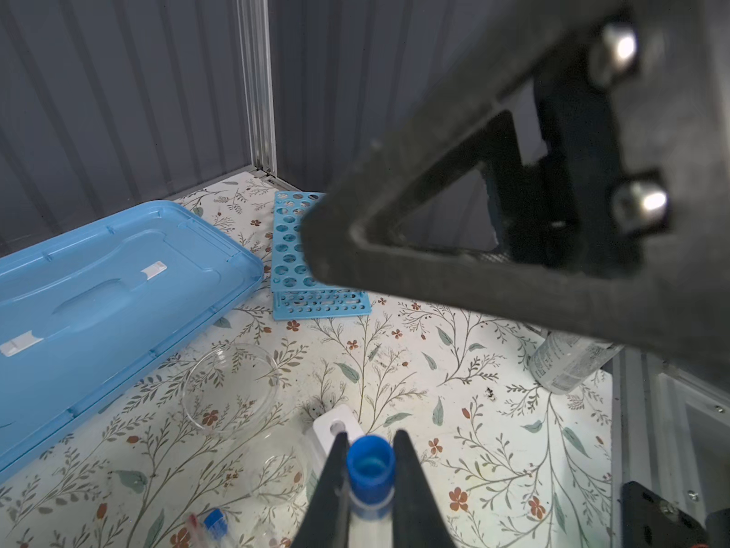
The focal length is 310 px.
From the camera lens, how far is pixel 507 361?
1.323 feet

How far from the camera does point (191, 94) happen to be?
521 millimetres

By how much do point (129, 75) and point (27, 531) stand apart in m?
0.494

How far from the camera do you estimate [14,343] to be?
0.320 m

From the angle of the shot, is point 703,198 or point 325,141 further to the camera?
point 325,141

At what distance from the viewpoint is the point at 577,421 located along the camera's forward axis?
1.178 ft

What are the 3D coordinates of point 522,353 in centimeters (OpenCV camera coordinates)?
(21.6, 10.1, 41.6)

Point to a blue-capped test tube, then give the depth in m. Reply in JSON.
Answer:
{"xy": [370, 467], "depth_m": 0.083}

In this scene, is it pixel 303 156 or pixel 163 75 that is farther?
pixel 303 156

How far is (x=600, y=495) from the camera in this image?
30.7 cm

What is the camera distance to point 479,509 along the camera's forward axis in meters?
0.285

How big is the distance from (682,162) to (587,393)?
1.471 feet

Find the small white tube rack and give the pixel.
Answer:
(325, 434)

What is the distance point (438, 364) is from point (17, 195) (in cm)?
57.3

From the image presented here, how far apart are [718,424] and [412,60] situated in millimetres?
602

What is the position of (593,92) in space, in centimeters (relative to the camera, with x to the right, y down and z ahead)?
(3.8, -2.8, 5.1)

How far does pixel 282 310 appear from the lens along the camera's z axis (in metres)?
0.385

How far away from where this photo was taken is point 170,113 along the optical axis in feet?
1.667

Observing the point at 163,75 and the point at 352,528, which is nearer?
the point at 352,528
